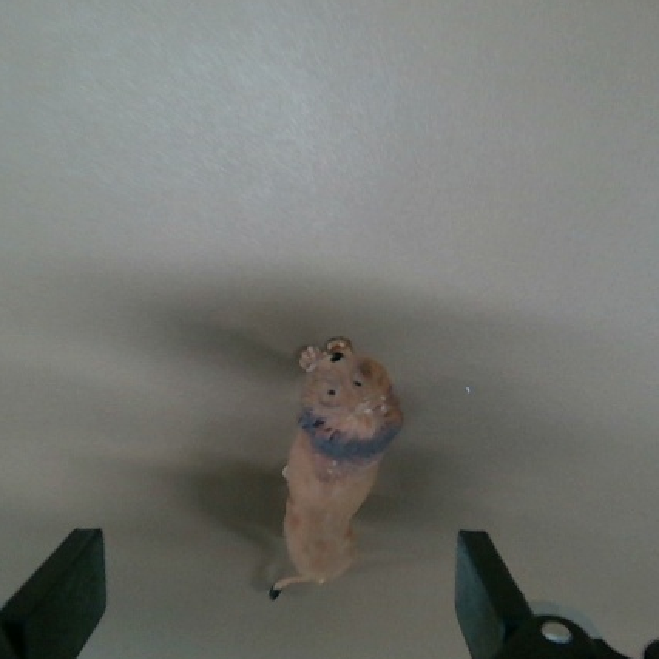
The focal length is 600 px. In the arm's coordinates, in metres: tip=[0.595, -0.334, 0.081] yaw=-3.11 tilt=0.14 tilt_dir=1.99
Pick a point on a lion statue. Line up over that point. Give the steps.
Lion statue: at (338, 459)
Spot straight below the gripper: (283, 460)
Gap right in the image ≈ 0.018 m
Gap up in the image ≈ 0.012 m
Image right, in the arm's axes = (cos(yaw), sin(yaw)) = (cos(-3.11), sin(-3.11)) = (-1.000, -0.032)
Image up, in the arm's axes = (-sin(yaw), cos(yaw)) = (0.032, -1.000)
Move = gap right · image right + gap up · image up = 0.018 · (-1.000, -0.032) + 0.012 · (0.032, -1.000) = (-0.018, -0.013) m
Goal = tip + move = (0.595, -0.334) + (-0.018, -0.013) = (0.577, -0.347) m
Length of the move = √((-0.018)² + (-0.013)²) = 0.022 m
Lined up before moving (within 0.02 m)? 0.022 ≥ 0.02, so no
